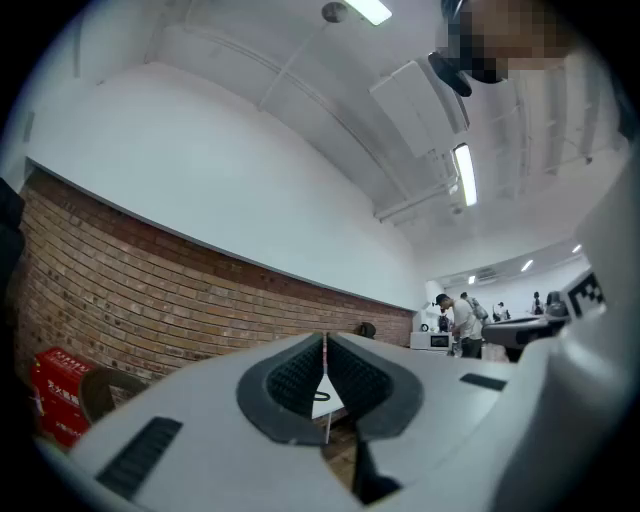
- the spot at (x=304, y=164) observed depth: 1519 mm
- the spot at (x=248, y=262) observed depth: 918 mm
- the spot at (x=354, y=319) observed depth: 1564 mm
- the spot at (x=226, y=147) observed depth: 929 mm
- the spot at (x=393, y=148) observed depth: 1739 mm
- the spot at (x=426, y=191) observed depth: 1797 mm
